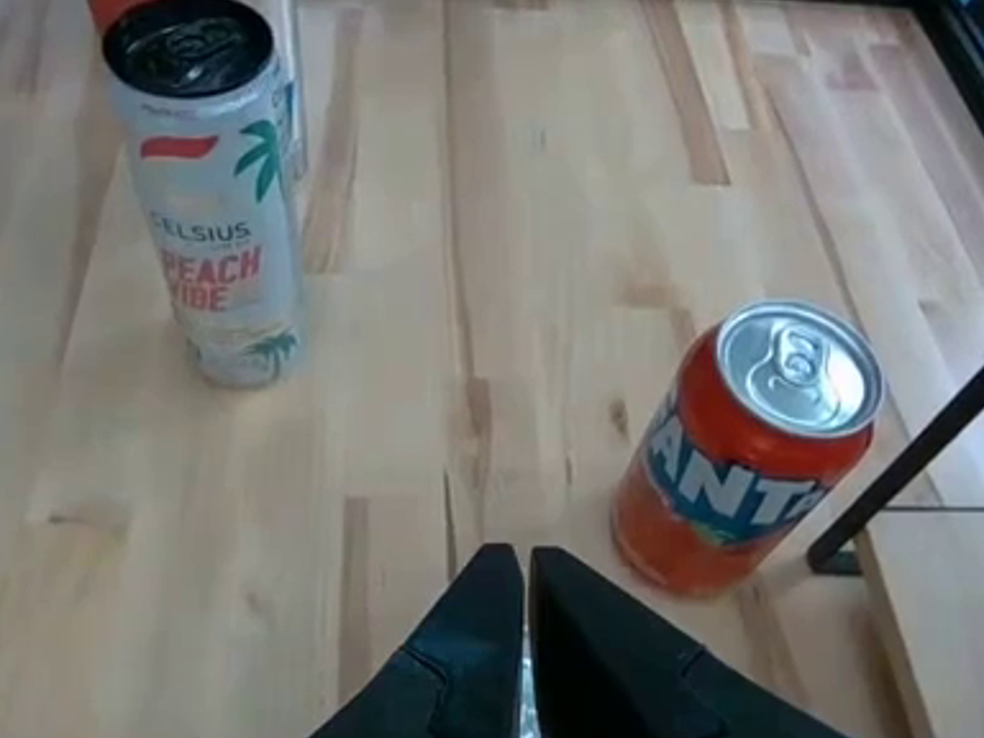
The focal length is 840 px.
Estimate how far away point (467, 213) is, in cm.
45.8
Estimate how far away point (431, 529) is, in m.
0.356
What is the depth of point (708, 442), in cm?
26.7
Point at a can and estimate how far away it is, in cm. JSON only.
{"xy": [759, 429], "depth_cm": 25.2}
